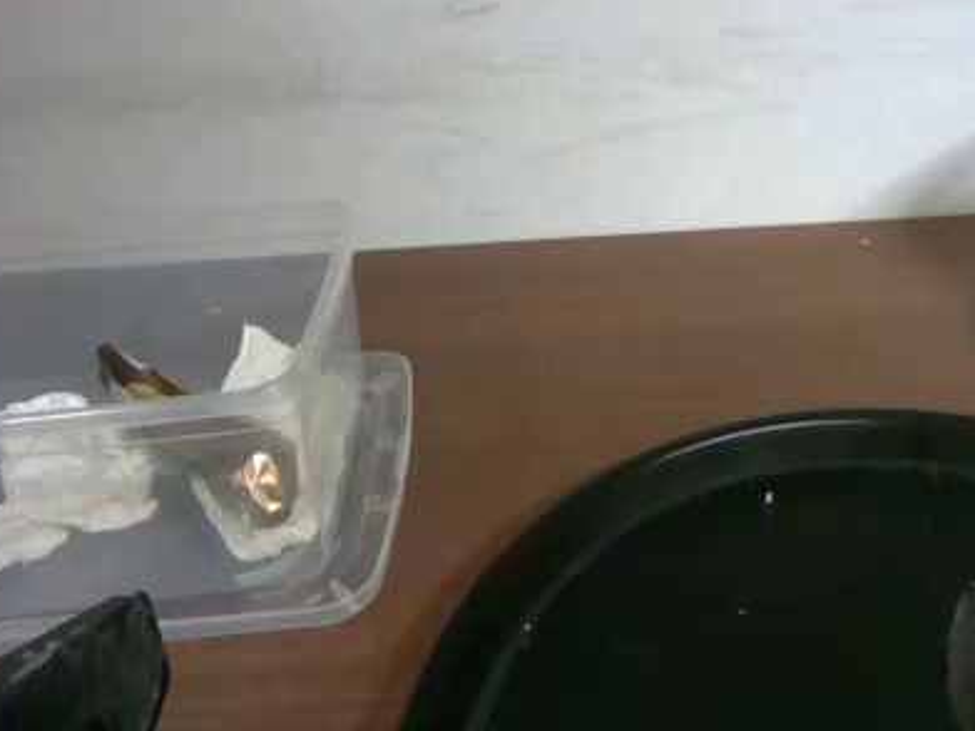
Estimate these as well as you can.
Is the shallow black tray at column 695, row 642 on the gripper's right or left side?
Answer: Right, as far as I can tell.
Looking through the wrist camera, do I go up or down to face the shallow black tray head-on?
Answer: I'd say down.
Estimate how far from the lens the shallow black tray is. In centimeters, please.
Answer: I'd say 29.3 centimetres.
